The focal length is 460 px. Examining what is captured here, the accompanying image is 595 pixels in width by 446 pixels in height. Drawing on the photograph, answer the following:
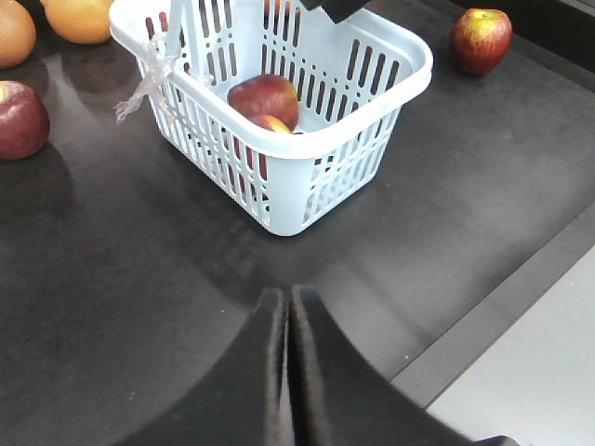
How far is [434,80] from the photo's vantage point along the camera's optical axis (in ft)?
2.073

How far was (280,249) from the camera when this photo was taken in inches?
17.42

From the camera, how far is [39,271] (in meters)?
0.416

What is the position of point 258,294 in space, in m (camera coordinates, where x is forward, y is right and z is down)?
(0.411, -0.025, 0.079)

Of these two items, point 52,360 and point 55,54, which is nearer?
point 52,360

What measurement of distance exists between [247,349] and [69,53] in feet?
2.201

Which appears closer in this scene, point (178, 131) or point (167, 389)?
point (167, 389)

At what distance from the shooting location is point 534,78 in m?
0.644

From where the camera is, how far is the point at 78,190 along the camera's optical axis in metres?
0.480

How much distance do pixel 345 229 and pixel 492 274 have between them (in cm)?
14.2

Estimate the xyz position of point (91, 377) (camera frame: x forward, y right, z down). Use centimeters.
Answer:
(35.7, -15.0, 13.2)

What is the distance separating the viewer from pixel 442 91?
61.7 centimetres

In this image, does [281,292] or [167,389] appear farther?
[167,389]

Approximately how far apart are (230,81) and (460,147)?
29.1 centimetres

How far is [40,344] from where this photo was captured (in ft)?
1.220

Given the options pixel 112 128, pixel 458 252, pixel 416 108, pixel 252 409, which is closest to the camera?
pixel 252 409

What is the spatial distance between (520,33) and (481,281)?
48.1 centimetres

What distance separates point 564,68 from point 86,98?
2.152 feet

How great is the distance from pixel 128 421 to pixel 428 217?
32.9 cm

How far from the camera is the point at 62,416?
0.337 m

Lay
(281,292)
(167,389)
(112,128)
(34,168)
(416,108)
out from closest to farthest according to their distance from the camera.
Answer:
(281,292) → (167,389) → (34,168) → (112,128) → (416,108)

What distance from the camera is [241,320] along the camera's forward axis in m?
0.393

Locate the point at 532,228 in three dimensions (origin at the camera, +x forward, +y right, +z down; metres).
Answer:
(0.472, 0.249, 0.022)
